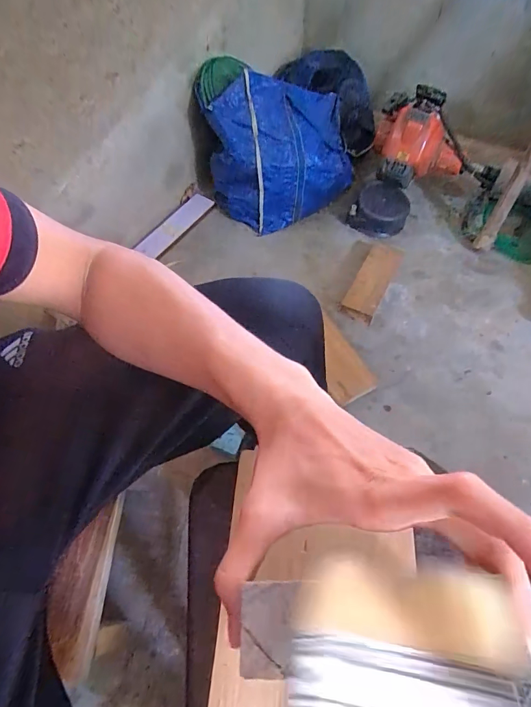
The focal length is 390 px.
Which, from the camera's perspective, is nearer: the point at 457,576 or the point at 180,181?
the point at 457,576

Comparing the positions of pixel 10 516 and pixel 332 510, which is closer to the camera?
pixel 332 510

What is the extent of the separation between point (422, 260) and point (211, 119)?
712 mm

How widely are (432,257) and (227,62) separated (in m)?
0.802

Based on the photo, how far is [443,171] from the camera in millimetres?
1110

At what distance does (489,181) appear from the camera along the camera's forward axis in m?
1.122

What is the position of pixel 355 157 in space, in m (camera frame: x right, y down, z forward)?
(0.307, -0.670, 1.327)

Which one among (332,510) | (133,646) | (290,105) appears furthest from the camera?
(290,105)

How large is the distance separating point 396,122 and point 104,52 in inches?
33.61

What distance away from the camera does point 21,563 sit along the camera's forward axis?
1.124 ft

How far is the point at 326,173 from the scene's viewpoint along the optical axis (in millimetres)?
1112

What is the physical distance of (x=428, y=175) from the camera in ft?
3.682

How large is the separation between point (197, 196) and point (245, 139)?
308 mm

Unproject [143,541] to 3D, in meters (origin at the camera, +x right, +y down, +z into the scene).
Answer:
(-0.237, 0.366, 0.758)

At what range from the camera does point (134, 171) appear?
1219 millimetres

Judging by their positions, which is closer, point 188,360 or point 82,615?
point 188,360

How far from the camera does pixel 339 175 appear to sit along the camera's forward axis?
1149 mm

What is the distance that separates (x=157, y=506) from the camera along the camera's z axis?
785 millimetres

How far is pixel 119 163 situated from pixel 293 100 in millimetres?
559

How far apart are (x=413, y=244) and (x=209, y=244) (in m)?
0.639

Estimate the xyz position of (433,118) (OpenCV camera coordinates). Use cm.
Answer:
(44.5, -62.1, 102.7)

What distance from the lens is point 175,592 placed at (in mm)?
716

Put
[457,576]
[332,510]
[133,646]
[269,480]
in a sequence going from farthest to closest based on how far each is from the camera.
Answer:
[133,646]
[269,480]
[332,510]
[457,576]
